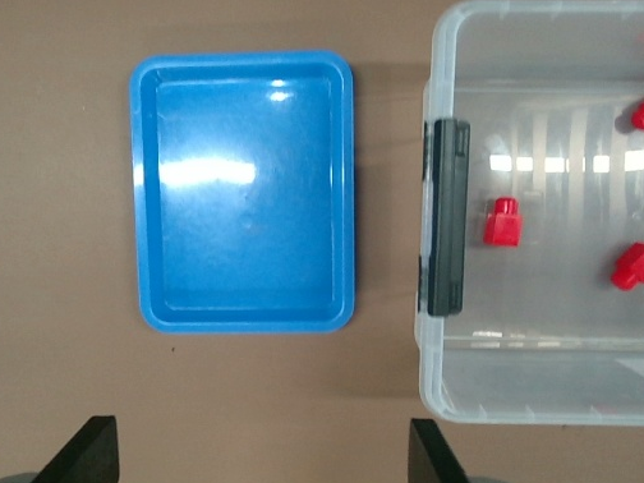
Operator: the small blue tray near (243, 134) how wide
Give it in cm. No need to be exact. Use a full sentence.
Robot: The true width of the small blue tray near (243, 134) is 26 cm.
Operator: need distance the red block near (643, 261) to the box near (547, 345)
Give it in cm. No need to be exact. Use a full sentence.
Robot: The segment joining the red block near (643, 261) and the box near (547, 345) has a length of 15 cm.
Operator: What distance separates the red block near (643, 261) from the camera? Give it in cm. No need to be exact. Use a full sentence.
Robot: The camera is separated from the red block near (643, 261) by 58 cm.
